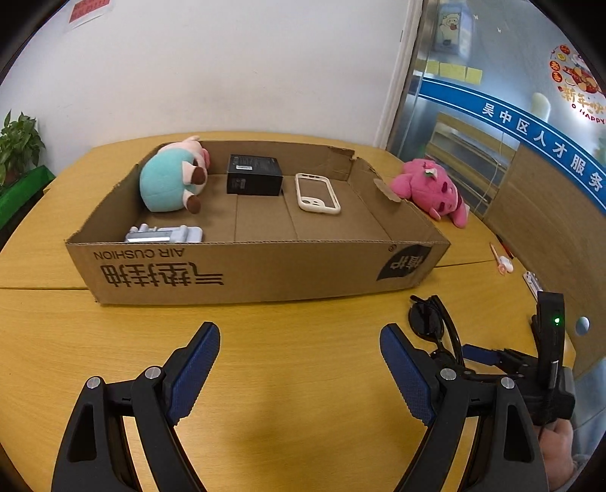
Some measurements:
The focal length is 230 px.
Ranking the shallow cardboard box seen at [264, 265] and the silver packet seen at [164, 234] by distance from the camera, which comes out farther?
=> silver packet
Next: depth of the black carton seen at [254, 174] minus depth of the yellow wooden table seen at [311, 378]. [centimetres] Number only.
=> 18.5
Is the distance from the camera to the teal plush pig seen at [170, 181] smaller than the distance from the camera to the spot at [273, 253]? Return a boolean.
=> False
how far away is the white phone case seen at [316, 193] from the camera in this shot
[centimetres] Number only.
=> 45.0
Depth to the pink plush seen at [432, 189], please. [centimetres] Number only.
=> 47.1
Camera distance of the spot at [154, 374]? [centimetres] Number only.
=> 6.7
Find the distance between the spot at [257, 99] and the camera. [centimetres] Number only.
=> 74.6
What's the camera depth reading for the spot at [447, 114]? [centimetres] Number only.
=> 68.5
